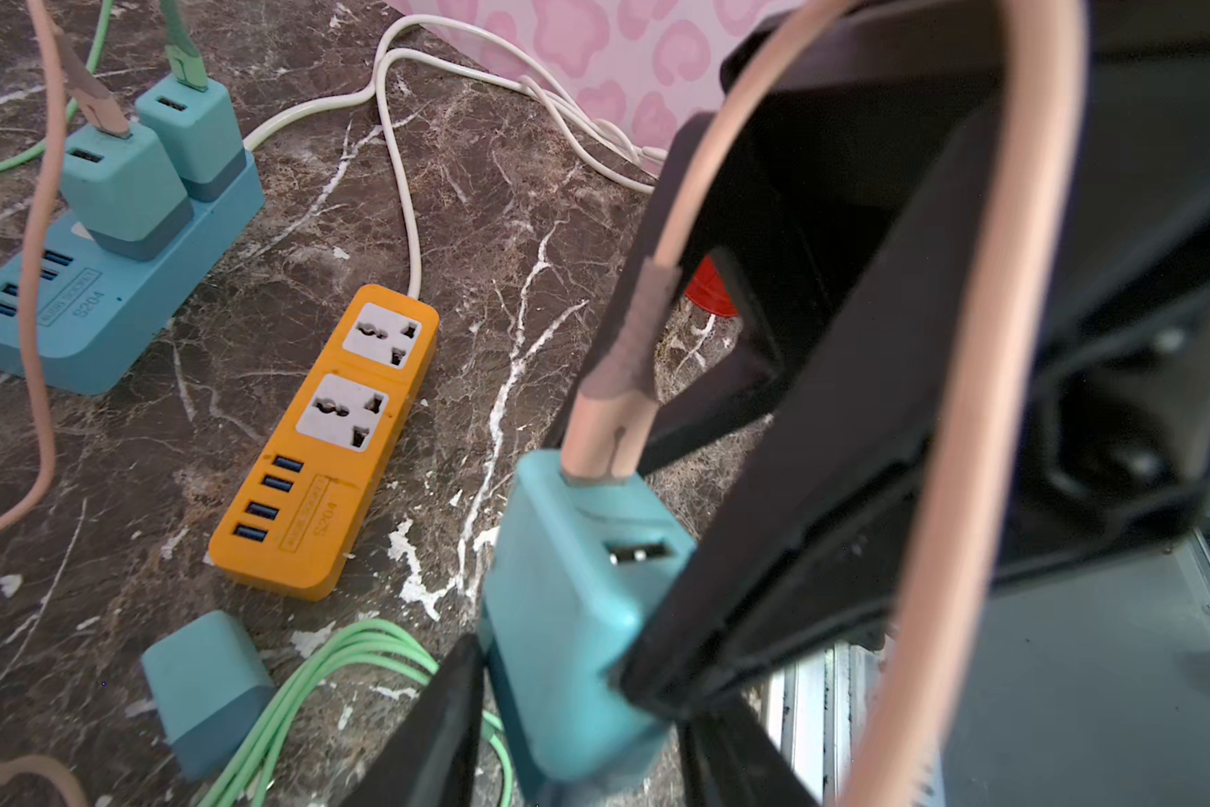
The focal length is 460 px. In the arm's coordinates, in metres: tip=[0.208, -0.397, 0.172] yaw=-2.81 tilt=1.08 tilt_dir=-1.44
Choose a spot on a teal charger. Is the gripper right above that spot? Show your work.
Teal charger: pixel (562, 624)
Spot straight below the gripper: (580, 654)
Error right in the picture ≈ -0.015 m
Error up in the picture ≈ 0.001 m
Picture right, in the arm's axes = (cos(yaw), sin(yaw)) = (cos(-2.81), sin(-2.81)) = (-0.946, -0.326)
Picture up, in the arm's axes = (-sin(yaw), cos(yaw)) = (0.326, -0.946)
Move = error right × picture right + error up × picture up = -0.015 × (-0.946, -0.326) + 0.001 × (0.326, -0.946) = (0.015, 0.004) m
New position = tip + move = (0.208, -0.397) + (0.015, 0.004) = (0.223, -0.393) m
Distance to move = √(0.015² + 0.004²) = 0.016 m
Lined up (within 0.02 m)? 0.016 < 0.02, so yes
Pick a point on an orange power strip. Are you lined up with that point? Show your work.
Orange power strip: pixel (323, 447)
Spot straight below the gripper: (580, 654)
Error right in the picture ≈ -0.084 m
Error up in the picture ≈ 0.093 m
Picture right, in the arm's axes = (cos(yaw), sin(yaw)) = (cos(-2.81), sin(-2.81)) = (-0.946, -0.326)
Picture up, in the arm's axes = (-sin(yaw), cos(yaw)) = (0.326, -0.946)
Move = error right × picture right + error up × picture up = -0.084 × (-0.946, -0.326) + 0.093 × (0.326, -0.946) = (0.110, -0.061) m
New position = tip + move = (0.208, -0.397) + (0.110, -0.061) = (0.318, -0.458) m
Distance to move = √(0.110² + (-0.061)²) = 0.126 m
Lined up (within 0.02 m)? 0.126 ≥ 0.02, so no
